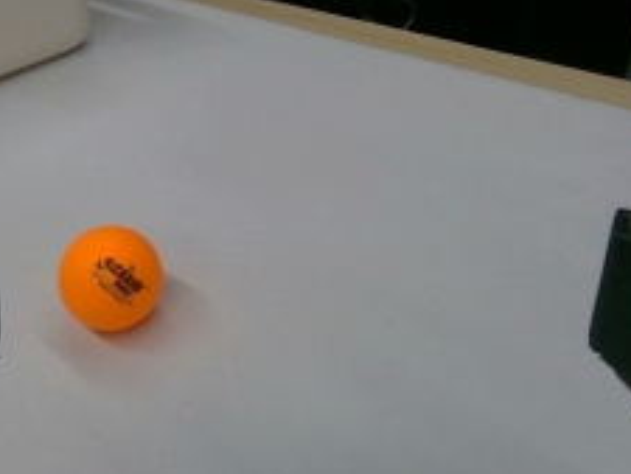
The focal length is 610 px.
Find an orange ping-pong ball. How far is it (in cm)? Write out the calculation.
Pixel: (110, 267)
Endpoints: (110, 225), (110, 329)
Apparent size = 329 − 225 = 104 px
Real size ≈ 3.8 cm
Distance = focal length × real size / apparent size = 610 × 3.8 / 104 = 22.3 cm
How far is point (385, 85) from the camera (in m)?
0.39
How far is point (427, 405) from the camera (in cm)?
20.0
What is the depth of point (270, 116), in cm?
37.0
